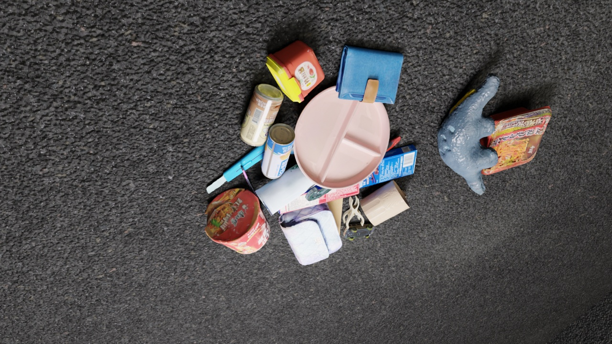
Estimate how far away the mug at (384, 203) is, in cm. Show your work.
Opposite edges: (365, 216), (403, 192)
True span ≈ 11.9 cm
Span in pixels = √((403 - 365)² + (216 - 192)²) = 45 px
Focal length ≈ 440 px
Depth = focal length · true span / span in pixels = 440 · 11.9 / 45 = 116.4 cm
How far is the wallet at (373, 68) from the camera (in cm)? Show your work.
Opposite edges: (338, 71), (399, 79)
True span ≈ 12.3 cm
Span in pixels = √((399 - 338)² + (79 - 71)²) = 62 px
Depth = focal length · true span / span in pixels = 440 · 12.3 / 62 = 87.3 cm
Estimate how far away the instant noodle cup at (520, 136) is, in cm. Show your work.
Opposite edges: (549, 106), (482, 174)
True span ≈ 24.2 cm
Span in pixels = √((549 - 482)² + (174 - 106)²) = 95 px
Depth = focal length · true span / span in pixels = 440 · 24.2 / 95 = 112.1 cm
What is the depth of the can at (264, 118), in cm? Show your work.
Opposite edges: (272, 85), (247, 144)
True span ≈ 12.7 cm
Span in pixels = √((272 - 247)² + (144 - 85)²) = 64 px
Depth = focal length · true span / span in pixels = 440 · 12.7 / 64 = 87.3 cm
